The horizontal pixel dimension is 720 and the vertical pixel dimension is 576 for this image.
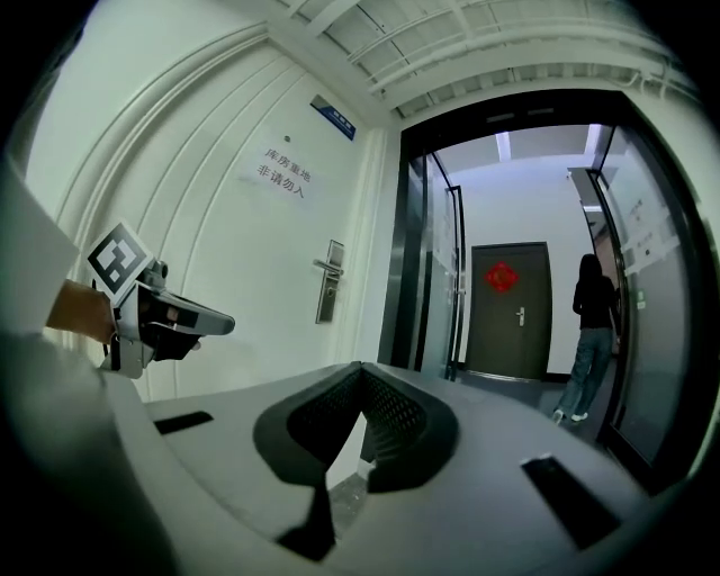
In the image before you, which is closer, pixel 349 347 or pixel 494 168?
pixel 349 347

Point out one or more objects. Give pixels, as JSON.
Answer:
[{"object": "person", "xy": [586, 332]}]

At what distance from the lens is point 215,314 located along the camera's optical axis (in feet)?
0.565

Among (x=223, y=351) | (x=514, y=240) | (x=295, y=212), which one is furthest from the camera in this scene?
(x=514, y=240)

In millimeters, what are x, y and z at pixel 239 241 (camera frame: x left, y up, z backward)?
(340, 114, -397)

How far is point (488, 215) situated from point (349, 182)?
2955 millimetres

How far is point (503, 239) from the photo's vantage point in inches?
88.05

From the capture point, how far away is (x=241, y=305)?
1.333 feet

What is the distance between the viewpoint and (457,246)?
4.374ft

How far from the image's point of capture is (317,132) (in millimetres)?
557

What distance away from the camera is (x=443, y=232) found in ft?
3.666

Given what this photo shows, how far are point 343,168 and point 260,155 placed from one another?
36.6 cm

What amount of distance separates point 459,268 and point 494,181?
8.830 feet

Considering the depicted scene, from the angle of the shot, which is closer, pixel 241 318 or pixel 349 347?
pixel 241 318

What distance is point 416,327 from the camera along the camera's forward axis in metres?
0.853

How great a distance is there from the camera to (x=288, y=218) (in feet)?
1.658

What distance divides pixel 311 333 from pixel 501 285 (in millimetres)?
2779

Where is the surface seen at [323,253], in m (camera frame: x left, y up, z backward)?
(0.145, 0.107, -0.608)
